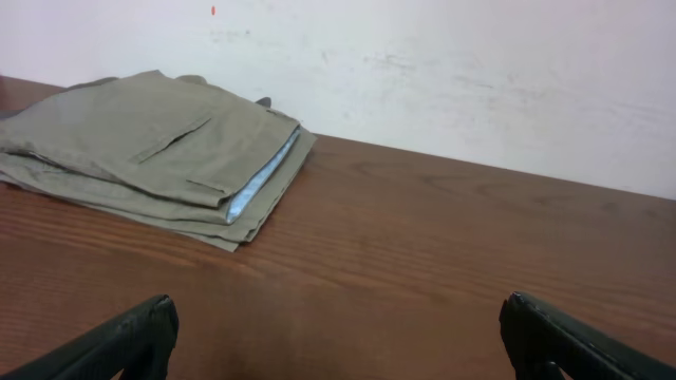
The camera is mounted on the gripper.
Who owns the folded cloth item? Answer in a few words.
Can't tell from the photo.
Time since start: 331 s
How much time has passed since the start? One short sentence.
331 seconds have passed since the start.
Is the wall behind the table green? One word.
White.
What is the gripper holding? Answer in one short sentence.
The gripper isn't holding anything.
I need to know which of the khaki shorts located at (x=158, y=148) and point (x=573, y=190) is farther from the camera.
Point (x=573, y=190).
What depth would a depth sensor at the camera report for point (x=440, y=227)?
Roughly 43.4 centimeters.
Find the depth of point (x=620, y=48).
Roughly 52.0 centimeters.
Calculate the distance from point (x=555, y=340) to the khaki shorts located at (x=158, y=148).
Roughly 40.7 centimeters.
